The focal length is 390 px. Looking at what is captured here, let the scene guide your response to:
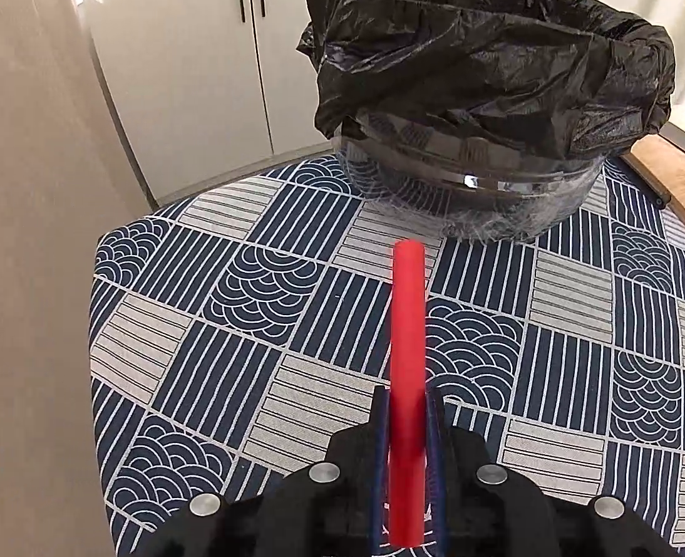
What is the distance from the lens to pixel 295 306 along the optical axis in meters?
0.270

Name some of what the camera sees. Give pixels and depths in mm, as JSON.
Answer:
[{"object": "black bag", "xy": [487, 78], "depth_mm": 158}, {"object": "red straw", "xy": [409, 335], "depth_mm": 123}, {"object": "patterned tablecloth", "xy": [625, 385], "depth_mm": 216}]

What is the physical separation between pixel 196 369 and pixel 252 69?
1.184 metres

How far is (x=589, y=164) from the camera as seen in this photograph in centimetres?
20.5

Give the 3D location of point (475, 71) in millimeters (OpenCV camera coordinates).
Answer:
(59, -101, 158)

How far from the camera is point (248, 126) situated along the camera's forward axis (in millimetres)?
1304

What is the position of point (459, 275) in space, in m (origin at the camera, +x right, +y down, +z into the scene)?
(0.087, -0.002, 0.277)

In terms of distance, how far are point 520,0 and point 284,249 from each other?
1.070 feet

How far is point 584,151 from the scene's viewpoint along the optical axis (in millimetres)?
186

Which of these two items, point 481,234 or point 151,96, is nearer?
point 481,234

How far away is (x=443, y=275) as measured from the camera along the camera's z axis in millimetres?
279

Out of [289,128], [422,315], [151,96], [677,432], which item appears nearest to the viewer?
[422,315]

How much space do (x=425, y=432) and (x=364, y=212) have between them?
23.5 cm

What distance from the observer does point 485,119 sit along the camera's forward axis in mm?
167

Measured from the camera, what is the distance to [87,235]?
699mm

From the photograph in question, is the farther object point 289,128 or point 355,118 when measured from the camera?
point 289,128

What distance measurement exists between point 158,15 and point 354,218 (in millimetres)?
1075

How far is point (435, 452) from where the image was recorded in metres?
0.082
